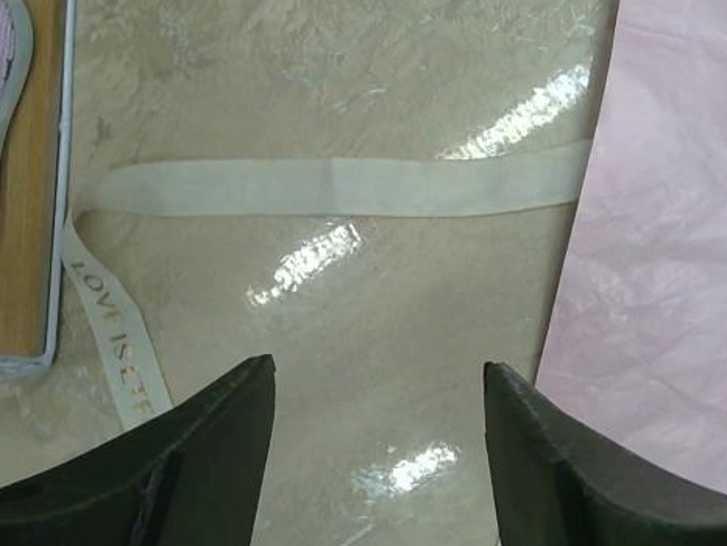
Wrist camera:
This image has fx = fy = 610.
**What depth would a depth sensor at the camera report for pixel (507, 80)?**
10.3in

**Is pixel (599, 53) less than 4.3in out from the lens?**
no

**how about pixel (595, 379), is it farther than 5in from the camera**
yes

